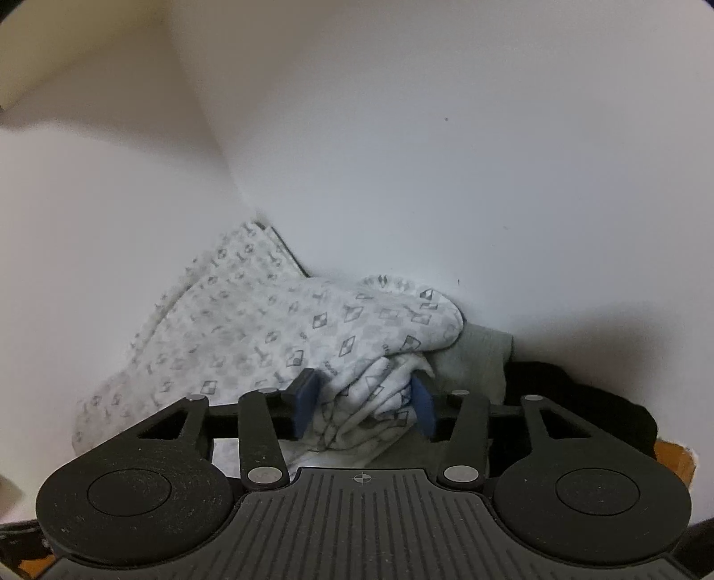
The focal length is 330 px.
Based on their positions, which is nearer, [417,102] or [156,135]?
[417,102]

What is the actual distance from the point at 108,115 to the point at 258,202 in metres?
0.201

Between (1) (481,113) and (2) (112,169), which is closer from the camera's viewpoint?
(1) (481,113)

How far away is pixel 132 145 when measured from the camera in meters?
0.243

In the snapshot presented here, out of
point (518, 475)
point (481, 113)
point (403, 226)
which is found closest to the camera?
point (518, 475)

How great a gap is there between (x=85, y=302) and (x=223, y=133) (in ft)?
0.709

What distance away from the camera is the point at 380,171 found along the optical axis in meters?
0.144

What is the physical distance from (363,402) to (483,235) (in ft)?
0.258

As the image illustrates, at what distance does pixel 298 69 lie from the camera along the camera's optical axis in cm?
14.2

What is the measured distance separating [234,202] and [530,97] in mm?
301

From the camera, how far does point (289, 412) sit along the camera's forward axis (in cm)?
8.3

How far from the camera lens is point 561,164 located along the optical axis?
7.9cm

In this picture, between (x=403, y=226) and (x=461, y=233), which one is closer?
(x=461, y=233)

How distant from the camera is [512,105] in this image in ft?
0.262

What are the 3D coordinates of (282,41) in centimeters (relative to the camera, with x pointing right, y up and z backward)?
(-4.3, 14.0, -13.5)

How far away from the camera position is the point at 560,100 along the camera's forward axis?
0.218ft

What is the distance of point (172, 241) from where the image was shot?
284 millimetres

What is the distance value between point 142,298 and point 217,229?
10.6 cm

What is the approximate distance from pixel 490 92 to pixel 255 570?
0.417ft

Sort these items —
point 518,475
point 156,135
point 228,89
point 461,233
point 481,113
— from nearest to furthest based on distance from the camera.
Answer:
1. point 518,475
2. point 481,113
3. point 461,233
4. point 228,89
5. point 156,135

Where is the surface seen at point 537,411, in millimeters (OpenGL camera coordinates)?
(44, -29, -70)

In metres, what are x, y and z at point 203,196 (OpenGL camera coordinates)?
(-0.160, 0.102, -0.294)

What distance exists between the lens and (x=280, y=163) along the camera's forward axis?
0.703 feet
